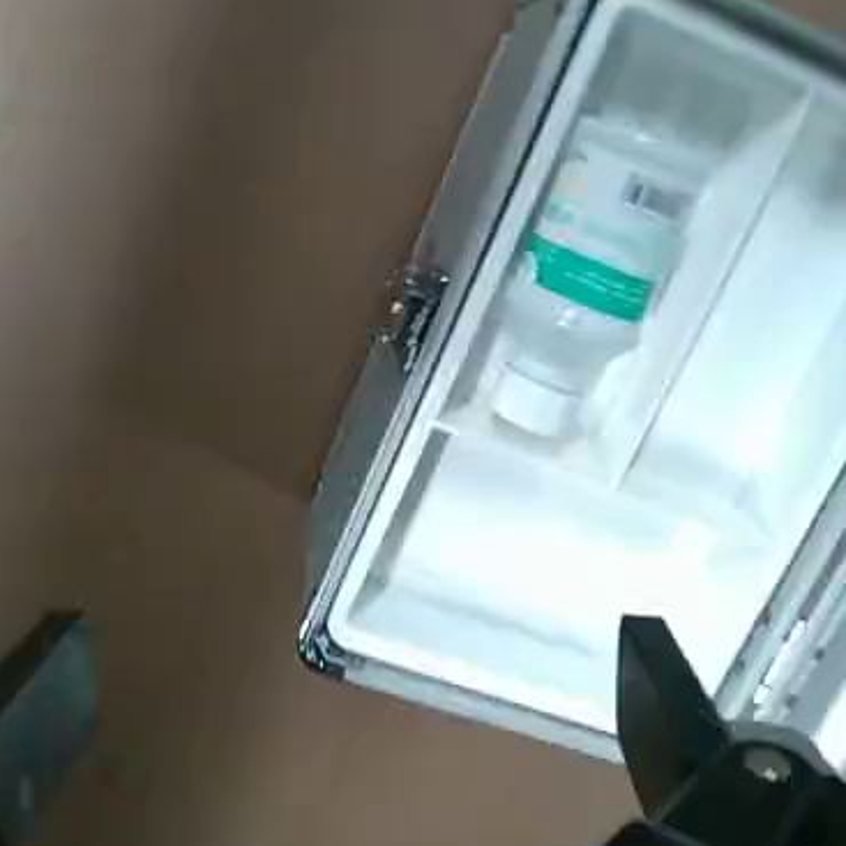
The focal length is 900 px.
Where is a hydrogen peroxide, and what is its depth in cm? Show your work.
Position in the image: (588, 266)
Opposite edges: (526, 427), (650, 137)
Apparent size = √((650 - 526)² + (427 - 137)²) = 315 px
True size ≈ 9.6 cm
Distance from the camera = focal length · true size / apparent size = 900 · 9.6 / 315 = 27.4 cm
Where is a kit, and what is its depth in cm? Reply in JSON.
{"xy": [704, 397], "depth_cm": 32.6}
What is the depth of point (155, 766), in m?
0.446
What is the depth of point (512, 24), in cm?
36.0
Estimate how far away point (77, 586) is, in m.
0.417
